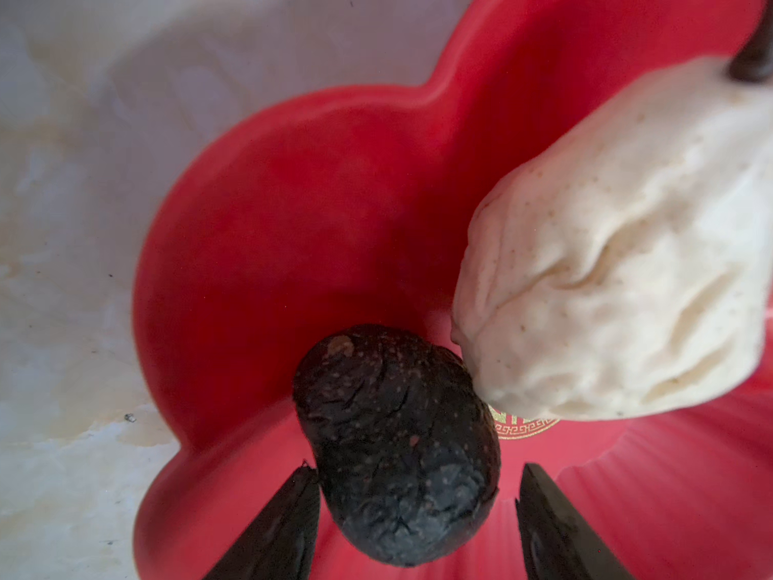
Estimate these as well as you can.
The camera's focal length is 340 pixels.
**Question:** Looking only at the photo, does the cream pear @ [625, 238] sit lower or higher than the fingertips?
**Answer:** higher

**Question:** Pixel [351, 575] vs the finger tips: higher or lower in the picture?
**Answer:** lower

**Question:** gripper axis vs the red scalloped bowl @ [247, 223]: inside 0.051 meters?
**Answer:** no

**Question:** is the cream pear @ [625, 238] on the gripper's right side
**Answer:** yes

